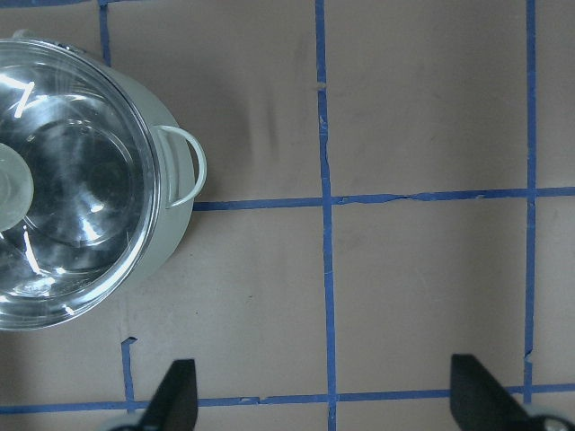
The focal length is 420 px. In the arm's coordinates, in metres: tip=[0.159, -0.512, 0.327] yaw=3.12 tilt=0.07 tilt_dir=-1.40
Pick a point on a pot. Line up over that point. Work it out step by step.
Pot: pixel (99, 186)
Where the gripper would land: (304, 257)
Gap right in the image ≈ -0.216 m
Gap up in the image ≈ 0.084 m
Image right, in the arm's axes = (cos(yaw), sin(yaw)) = (cos(3.12), sin(3.12)) = (-1.000, 0.022)
Image up, in the arm's axes = (-sin(yaw), cos(yaw)) = (-0.022, -1.000)
Move = gap right * image right + gap up * image up = -0.216 * (-1.000, 0.022) + 0.084 * (-0.022, -1.000) = (0.214, -0.089) m
Target = tip + move = (0.159, -0.512) + (0.214, -0.089) = (0.373, -0.601) m
Length of the move = sqrt(0.214^2 + (-0.089)^2) = 0.232 m
Lined up to begin with (within 0.02 m)? 0.232 >= 0.02, so no
